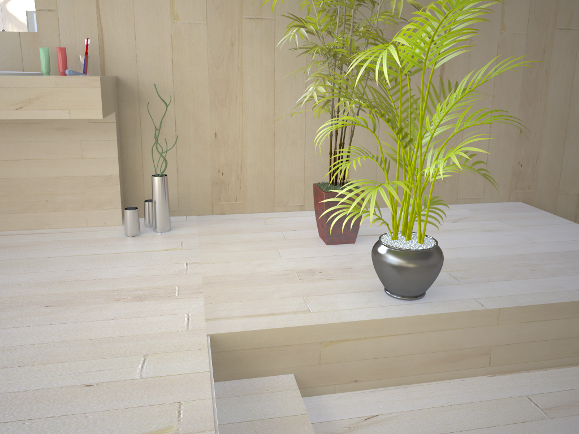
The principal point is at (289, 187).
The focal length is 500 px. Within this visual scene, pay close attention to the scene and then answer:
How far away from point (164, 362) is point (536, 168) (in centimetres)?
274

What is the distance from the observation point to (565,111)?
10.4ft

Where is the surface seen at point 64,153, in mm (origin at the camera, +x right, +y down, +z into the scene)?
(-1130, -166, 2510)

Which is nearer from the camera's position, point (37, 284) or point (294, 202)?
point (37, 284)

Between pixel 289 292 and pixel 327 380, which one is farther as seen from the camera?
pixel 289 292

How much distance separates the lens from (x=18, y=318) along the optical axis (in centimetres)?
165

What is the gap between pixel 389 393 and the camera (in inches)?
67.3

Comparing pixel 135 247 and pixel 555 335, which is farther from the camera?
pixel 135 247

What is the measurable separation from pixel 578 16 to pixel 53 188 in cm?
318

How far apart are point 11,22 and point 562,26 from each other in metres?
3.09

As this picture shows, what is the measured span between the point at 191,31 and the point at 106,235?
1138 millimetres

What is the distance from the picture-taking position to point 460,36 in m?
2.94

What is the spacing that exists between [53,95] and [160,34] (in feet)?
2.43

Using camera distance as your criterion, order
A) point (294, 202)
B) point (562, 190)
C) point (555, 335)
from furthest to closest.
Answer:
point (562, 190) > point (294, 202) > point (555, 335)

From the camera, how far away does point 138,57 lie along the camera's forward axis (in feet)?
8.55

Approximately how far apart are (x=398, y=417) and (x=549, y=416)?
1.59 feet

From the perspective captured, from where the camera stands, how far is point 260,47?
272 cm

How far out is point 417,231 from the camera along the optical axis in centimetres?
261

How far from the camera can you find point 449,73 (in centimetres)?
297

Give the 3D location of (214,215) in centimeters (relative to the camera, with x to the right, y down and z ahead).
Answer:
(-43, 16, 287)

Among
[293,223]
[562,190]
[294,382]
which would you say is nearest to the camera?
[294,382]

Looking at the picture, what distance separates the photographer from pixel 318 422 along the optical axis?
1.56 m

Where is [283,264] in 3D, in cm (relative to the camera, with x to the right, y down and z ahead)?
(-3, 33, 214)
